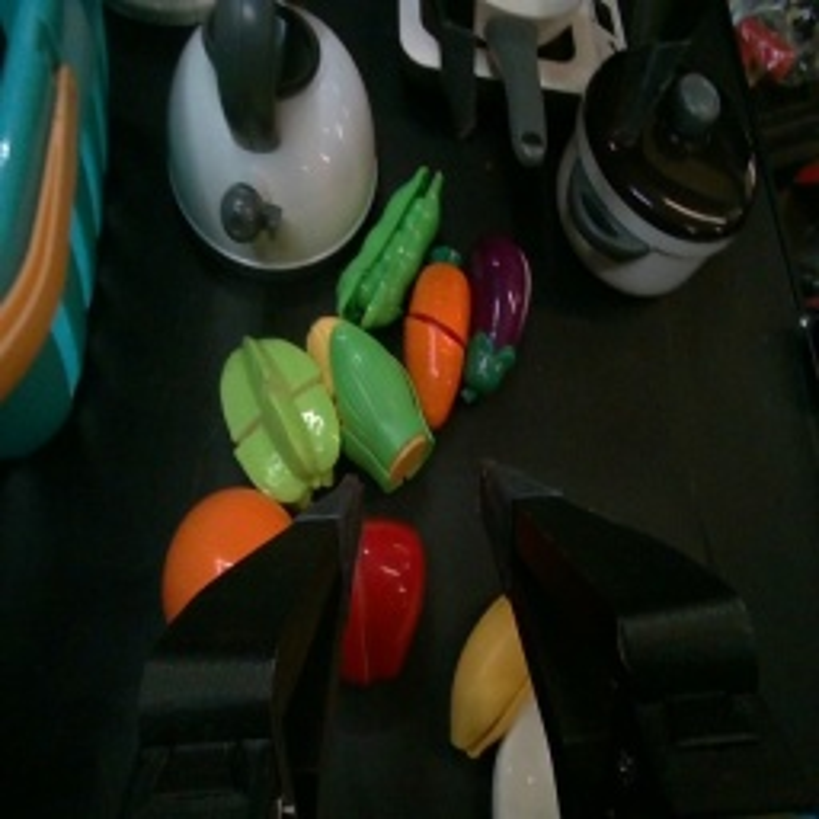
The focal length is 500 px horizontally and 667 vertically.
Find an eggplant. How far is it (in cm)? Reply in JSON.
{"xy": [497, 302], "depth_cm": 27.8}
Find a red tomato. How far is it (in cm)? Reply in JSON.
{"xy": [385, 596], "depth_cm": 20.7}
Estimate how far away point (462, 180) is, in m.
0.333
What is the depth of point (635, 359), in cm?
31.7
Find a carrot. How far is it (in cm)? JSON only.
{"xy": [439, 315], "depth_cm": 26.5}
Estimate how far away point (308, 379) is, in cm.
23.9
